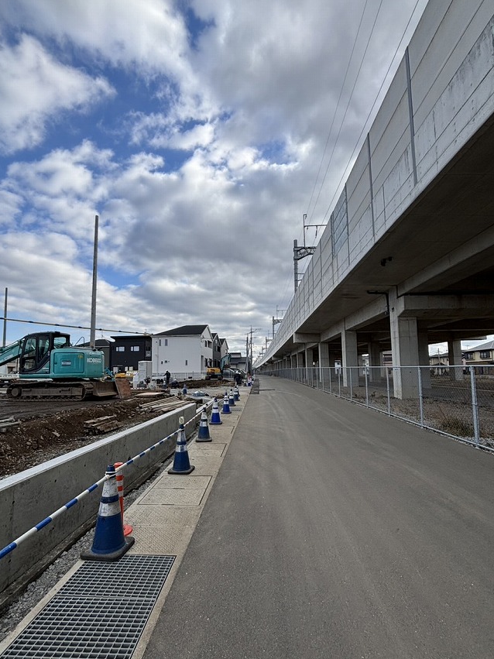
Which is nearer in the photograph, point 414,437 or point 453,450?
point 453,450

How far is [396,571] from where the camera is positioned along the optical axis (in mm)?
3503

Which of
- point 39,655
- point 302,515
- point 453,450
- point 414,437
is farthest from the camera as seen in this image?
point 414,437

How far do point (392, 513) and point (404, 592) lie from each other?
1773 mm

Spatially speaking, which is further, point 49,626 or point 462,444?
point 462,444

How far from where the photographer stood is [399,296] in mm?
21100

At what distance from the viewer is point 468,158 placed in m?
8.44

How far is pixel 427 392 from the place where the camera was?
937 inches

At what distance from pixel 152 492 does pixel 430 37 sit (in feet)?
38.3

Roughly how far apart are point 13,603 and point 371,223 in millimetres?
14186

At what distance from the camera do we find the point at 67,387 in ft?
69.5

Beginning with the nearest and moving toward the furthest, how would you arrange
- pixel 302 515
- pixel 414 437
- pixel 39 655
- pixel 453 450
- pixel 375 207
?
pixel 39 655, pixel 302 515, pixel 453 450, pixel 414 437, pixel 375 207

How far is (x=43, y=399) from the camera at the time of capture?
21.1m

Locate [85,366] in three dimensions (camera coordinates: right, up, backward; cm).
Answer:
(-901, -210, -2114)

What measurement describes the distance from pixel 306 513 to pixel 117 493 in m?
2.46

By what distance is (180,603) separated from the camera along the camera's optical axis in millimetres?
3035

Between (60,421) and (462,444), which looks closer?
(462,444)

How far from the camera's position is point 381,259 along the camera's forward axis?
1592 centimetres

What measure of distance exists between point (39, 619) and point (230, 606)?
1.49 metres

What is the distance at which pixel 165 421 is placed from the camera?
9.68 metres

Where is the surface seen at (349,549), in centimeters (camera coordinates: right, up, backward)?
(108, -232, -394)

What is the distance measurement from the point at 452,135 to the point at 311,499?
308 inches

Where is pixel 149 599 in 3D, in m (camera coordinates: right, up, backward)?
(-0.82, -2.27, -3.11)
